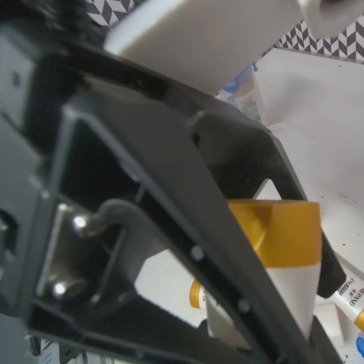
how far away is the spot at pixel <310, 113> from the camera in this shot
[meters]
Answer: 0.439 meters
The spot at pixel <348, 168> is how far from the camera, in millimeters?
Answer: 315 millimeters
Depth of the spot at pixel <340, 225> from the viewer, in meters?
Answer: 0.273 meters
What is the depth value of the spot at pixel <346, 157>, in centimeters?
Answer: 32.9 centimeters
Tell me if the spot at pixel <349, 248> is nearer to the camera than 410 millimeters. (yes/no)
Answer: Yes
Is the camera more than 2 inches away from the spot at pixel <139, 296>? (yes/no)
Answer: Yes
